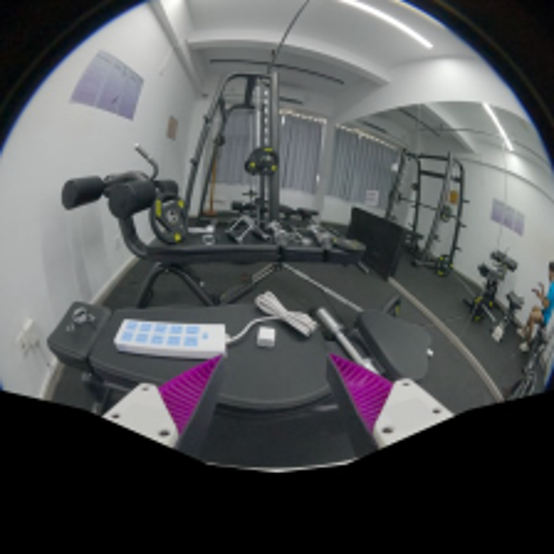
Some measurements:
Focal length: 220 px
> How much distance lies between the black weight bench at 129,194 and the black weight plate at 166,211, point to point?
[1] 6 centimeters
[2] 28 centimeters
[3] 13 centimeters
[2] 28 centimeters
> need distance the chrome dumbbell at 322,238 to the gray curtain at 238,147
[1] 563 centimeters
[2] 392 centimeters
[2] 392 centimeters
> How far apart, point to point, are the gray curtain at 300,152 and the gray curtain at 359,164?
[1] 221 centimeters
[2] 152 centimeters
[2] 152 centimeters
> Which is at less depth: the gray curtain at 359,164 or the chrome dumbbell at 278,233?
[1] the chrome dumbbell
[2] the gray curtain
[1] the chrome dumbbell
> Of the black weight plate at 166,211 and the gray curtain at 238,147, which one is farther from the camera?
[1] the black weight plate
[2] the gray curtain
[2] the gray curtain
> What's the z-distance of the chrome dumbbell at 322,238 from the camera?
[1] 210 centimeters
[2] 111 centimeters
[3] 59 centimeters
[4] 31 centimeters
[2] 111 centimeters
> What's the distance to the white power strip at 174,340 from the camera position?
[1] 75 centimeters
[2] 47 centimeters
[2] 47 centimeters
